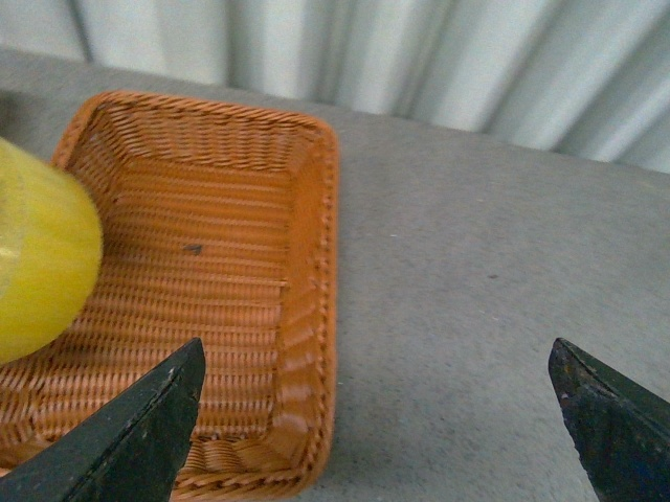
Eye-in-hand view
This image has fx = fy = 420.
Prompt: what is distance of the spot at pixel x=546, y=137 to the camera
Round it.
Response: Looks like 57 centimeters.

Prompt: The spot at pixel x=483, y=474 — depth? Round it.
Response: The camera is 33 centimeters from the spot at pixel x=483, y=474.

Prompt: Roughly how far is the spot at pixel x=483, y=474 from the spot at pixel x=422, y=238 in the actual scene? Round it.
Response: Roughly 23 centimeters in a straight line.

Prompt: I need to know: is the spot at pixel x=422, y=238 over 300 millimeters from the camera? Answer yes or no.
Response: Yes.

